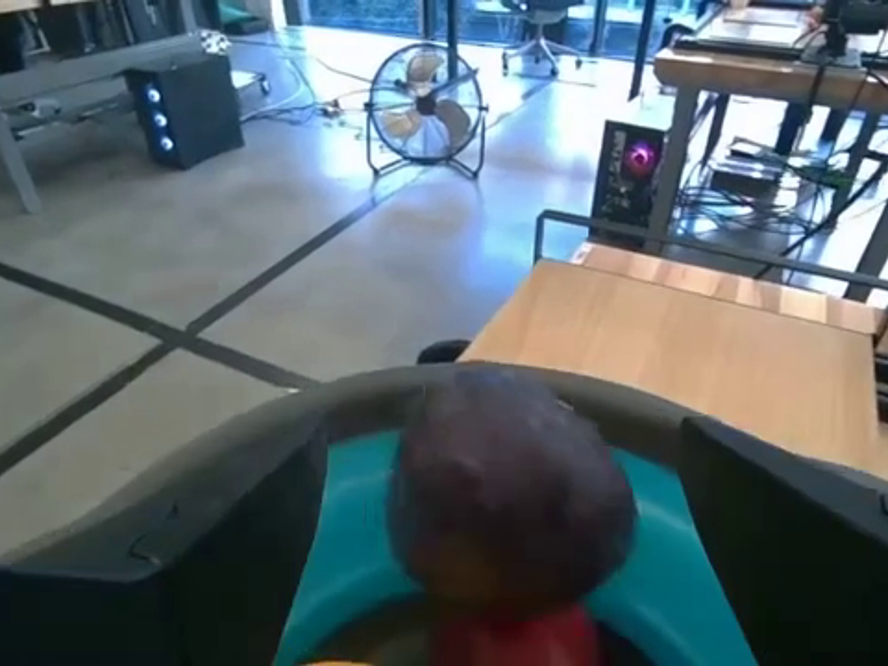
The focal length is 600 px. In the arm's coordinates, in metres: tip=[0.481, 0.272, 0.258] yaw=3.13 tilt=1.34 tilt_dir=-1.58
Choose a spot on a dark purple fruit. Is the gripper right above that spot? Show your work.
Dark purple fruit: at (502, 552)
Where the gripper would land: (511, 544)
Gap right in the picture ≈ -0.002 m
Gap up in the picture ≈ 0.000 m
Picture right, in the arm's axes = (cos(yaw), sin(yaw)) = (cos(3.13), sin(3.13)) = (-1.000, 0.012)
Picture up, in the arm's axes = (-sin(yaw), cos(yaw)) = (-0.012, -1.000)
Move = gap right × picture right + gap up × picture up = -0.002 × (-1.000, 0.012) + 0.000 × (-0.012, -1.000) = (0.002, 0.000) m
New position = tip + move = (0.481, 0.272) + (0.002, 0.000) = (0.483, 0.272) m
Distance to move = √(0.002² + 0.000²) = 0.002 m
Lined up (within 0.02 m)? 0.002 < 0.02, so yes
